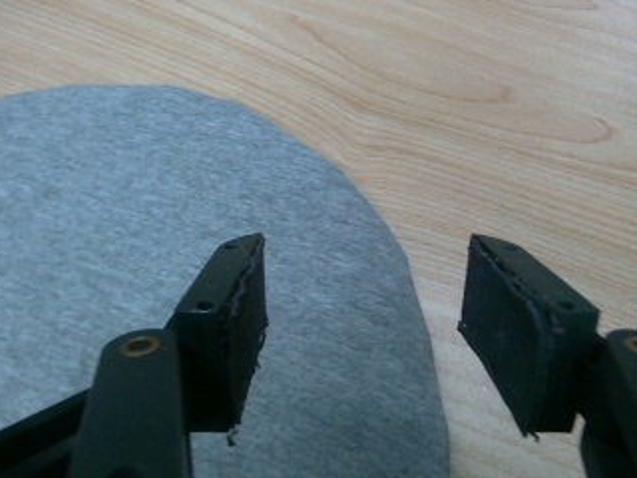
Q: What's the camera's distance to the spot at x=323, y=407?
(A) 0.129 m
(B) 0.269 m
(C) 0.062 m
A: (A) 0.129 m
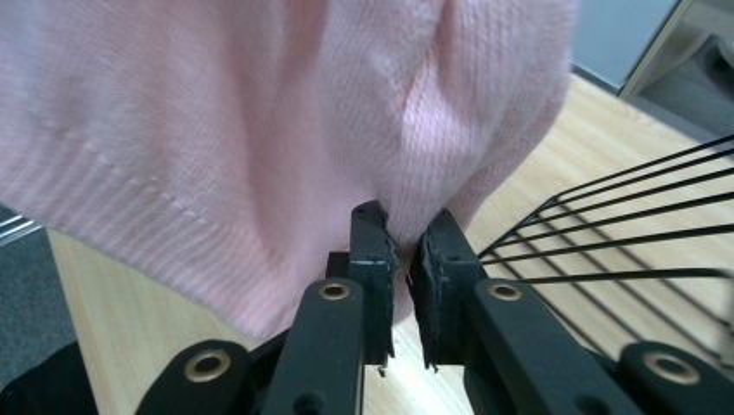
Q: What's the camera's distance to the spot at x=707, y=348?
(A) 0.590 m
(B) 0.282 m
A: (B) 0.282 m
